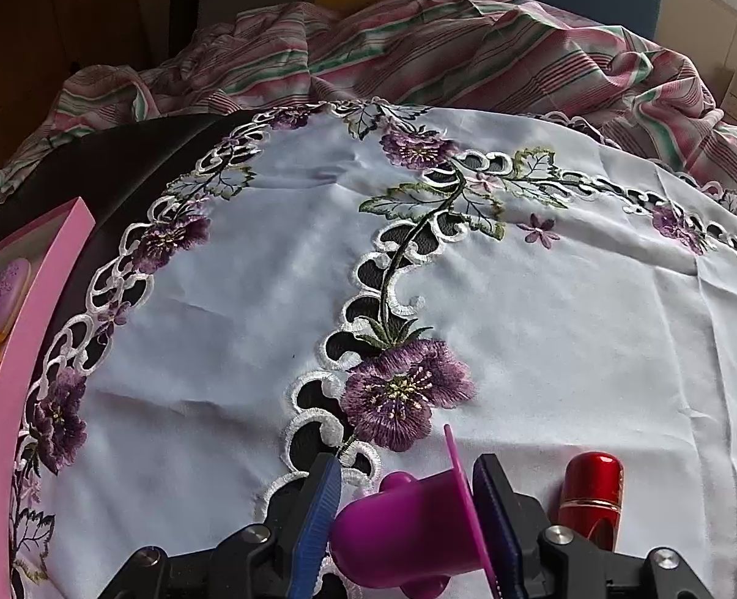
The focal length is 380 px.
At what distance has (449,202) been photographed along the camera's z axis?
246 mm

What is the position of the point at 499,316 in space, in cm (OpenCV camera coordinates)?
(6.8, 0.8, 18.9)

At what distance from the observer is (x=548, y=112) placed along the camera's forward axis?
0.36 metres

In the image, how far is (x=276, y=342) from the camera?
180 millimetres

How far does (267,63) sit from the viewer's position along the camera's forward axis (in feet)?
1.66

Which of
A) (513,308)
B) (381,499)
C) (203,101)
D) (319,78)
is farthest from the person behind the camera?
(319,78)

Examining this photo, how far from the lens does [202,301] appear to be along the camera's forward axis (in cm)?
19.8

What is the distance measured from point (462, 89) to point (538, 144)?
19.7 centimetres

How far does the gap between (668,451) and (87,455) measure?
297mm

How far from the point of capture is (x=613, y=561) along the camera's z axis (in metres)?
0.06

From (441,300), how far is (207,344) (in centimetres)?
12.4

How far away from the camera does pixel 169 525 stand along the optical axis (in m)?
0.12

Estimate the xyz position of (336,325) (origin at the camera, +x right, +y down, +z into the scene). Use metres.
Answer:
(-0.016, 0.013, 0.186)

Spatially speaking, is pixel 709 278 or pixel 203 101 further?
pixel 203 101

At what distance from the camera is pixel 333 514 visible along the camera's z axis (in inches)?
4.03

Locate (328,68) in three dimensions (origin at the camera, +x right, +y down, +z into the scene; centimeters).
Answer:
(-7.0, -36.9, 51.5)

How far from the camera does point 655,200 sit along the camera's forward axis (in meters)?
0.26

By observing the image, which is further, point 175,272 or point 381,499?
point 175,272

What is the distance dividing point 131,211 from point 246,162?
0.10 metres

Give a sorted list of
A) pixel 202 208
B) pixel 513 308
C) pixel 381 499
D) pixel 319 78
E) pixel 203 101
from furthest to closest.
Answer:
pixel 319 78 → pixel 203 101 → pixel 202 208 → pixel 513 308 → pixel 381 499

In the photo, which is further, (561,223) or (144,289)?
(561,223)

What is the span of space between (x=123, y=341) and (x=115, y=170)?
278 mm

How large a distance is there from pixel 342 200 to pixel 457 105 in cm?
30.1
